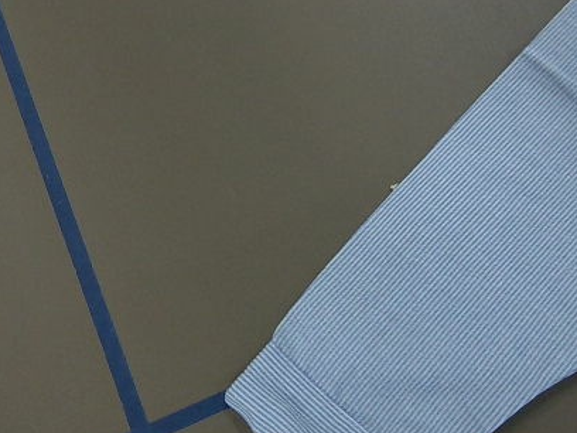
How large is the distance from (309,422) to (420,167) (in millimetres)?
159

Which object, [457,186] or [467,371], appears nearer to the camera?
[467,371]

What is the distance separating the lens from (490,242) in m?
0.380

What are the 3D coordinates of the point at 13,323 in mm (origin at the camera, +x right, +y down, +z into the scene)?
(-153, 59, 368)

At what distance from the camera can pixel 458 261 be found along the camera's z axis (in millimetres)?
377

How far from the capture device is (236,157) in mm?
392

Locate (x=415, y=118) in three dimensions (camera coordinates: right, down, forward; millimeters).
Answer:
(77, -60, 400)

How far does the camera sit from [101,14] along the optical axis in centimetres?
41.2

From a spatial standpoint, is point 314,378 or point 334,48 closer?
point 314,378

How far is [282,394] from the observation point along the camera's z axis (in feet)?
1.165

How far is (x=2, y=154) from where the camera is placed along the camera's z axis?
39.0cm

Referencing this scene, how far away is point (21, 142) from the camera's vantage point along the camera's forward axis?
392mm

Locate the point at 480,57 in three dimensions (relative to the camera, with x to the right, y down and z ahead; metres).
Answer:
(0.120, -0.100, 0.410)

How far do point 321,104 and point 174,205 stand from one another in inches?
4.26

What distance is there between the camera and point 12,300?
14.61 inches

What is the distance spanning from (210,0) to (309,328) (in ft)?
0.703

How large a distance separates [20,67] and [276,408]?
0.255m

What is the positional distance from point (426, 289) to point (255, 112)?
14.6cm

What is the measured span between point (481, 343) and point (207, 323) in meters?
0.153

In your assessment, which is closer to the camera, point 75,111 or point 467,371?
point 467,371

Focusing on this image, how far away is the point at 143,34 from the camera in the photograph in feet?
1.343
